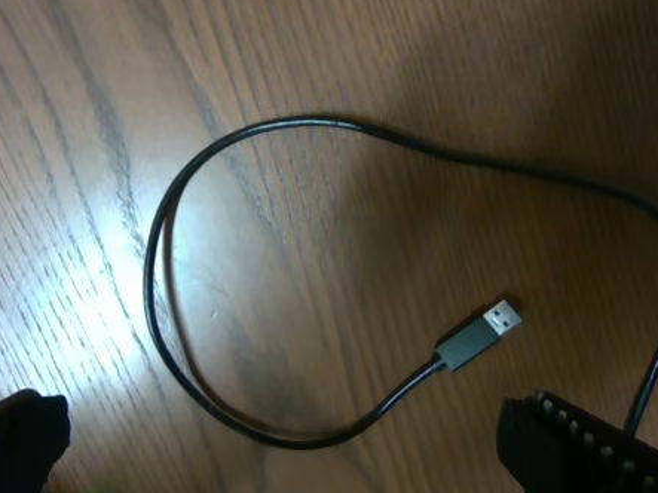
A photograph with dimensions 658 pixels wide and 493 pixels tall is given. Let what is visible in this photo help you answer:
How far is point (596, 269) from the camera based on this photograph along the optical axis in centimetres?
23.7

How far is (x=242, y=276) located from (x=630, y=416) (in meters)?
0.20

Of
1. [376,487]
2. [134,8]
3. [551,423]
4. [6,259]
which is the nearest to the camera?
[551,423]

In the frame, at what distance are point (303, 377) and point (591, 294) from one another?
0.14 meters

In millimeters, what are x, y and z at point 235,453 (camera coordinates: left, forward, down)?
(50, 252, 110)

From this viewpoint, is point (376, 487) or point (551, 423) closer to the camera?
point (551, 423)

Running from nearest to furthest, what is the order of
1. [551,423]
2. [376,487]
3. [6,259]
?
1. [551,423]
2. [6,259]
3. [376,487]

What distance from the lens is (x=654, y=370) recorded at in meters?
0.25

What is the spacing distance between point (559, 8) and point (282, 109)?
4.93 inches

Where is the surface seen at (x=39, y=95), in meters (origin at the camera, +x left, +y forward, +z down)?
(0.136, 0.215, -0.071)

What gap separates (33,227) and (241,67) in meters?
0.13

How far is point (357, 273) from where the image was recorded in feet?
0.77

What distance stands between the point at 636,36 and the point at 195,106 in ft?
0.64

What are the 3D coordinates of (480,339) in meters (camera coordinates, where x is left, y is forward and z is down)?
(-0.071, 0.236, 0.044)

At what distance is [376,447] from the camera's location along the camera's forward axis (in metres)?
0.25

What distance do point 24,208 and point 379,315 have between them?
18.3cm

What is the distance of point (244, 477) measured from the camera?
255mm

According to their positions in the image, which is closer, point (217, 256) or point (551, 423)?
point (551, 423)

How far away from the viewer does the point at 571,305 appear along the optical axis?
240 mm

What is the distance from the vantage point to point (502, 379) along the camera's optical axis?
0.808 ft

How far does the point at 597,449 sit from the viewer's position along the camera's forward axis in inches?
3.05

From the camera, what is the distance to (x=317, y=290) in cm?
23.6

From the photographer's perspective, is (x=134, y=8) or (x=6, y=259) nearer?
(x=134, y=8)
